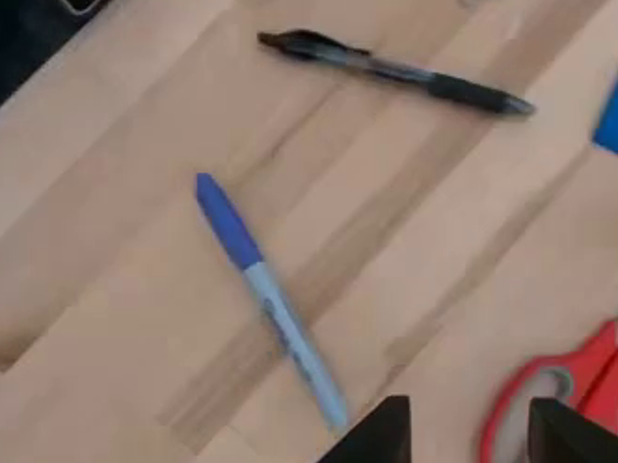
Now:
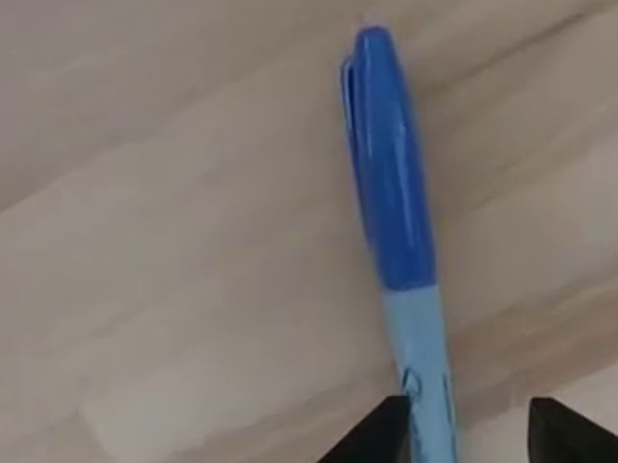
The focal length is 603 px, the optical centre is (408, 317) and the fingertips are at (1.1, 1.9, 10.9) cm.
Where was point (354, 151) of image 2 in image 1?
[210, 219]
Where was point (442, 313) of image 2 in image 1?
[272, 273]
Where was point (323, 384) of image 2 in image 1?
[234, 330]
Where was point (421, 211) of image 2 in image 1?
[248, 235]
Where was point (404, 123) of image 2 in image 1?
[229, 207]
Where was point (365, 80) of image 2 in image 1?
[204, 190]
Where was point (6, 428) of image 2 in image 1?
[89, 416]
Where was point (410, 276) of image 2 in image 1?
[249, 255]
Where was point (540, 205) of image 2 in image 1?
[300, 215]
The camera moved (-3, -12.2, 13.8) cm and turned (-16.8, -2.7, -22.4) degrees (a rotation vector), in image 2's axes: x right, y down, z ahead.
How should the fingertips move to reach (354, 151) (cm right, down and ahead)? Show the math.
Match in image 1: (210, 219)
Lens distortion: small
Corrected for the turn = (210, 219) rotated by (16.8, 2.7, 22.4) degrees = (313, -43)
Disparity in y = -43 - 151 = -194 px
Pixels from centre = -43 - 317 = -360 px
Depth = (focal length * move down - pixels from centre * move ahead) / disparity = (603 * (-12.2) - (-360) * 13.8) / (-194) = (-7356.6 - (-4968)) / (-194) = -2388.6 / (-194) = 12.3 cm
Right of the camera = (x - centre x) * depth / focal length = (354 - 408) * 12.3 / 603 = -1.1 cm
Down from the camera = (y - centre y) * depth / focal length = (151 - 317) * 12.3 / 603 = -3.4 cm
Offset = (right, down, depth) - fingertips = (-1.1, -3.4, 12.3) - (1.1, 1.9, 10.9) = (-2.2, -5.3, 1.4) cm
Between the fingers? no
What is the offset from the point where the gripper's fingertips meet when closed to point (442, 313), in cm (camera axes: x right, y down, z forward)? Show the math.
Match in image 1: (272, 273)
Lens distortion: small
Corrected for the turn = (272, 273) rotated by (16.8, 2.7, 22.4) degrees = (356, 44)
Disparity in y = 44 - 313 = -269 px
Pixels from centre = 44 - 317 = -273 px
Depth = (focal length * move down - pixels from centre * move ahead) / disparity = (603 * (-12.2) - (-273) * 13.8) / (-269) = (-7356.6 - (-3767.4)) / (-269) = -3589.2 / (-269) = 13.3 cm
Right of the camera = (x - centre x) * depth / focal length = (442 - 408) * 13.3 / 603 = 0.7 cm
Down from the camera = (y - centre y) * depth / focal length = (313 - 317) * 13.3 / 603 = -0.1 cm
Offset = (right, down, depth) - fingertips = (0.7, -0.1, 13.3) - (1.1, 1.9, 10.9) = (-0.4, -2.0, 2.4) cm
Between the fingers? no
